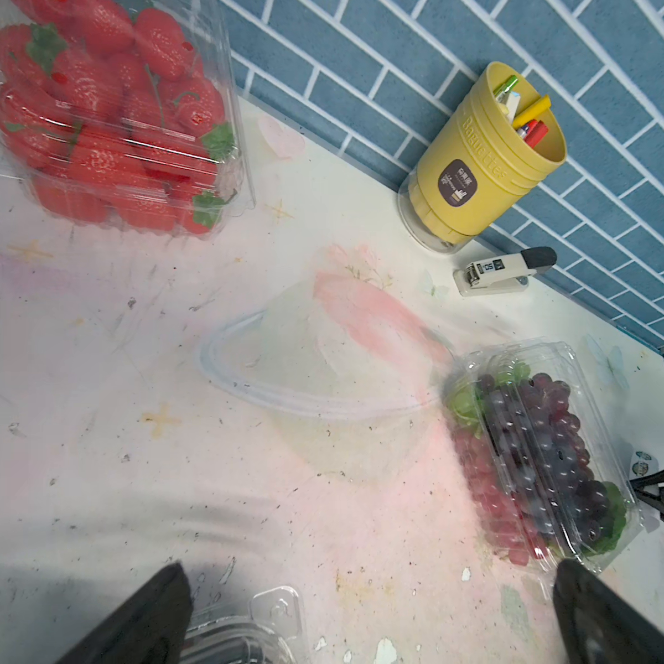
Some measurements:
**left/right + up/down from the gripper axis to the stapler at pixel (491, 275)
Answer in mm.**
right 150mm, down 37mm

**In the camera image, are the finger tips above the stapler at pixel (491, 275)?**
no

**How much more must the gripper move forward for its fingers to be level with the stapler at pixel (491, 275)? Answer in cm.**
39.1cm

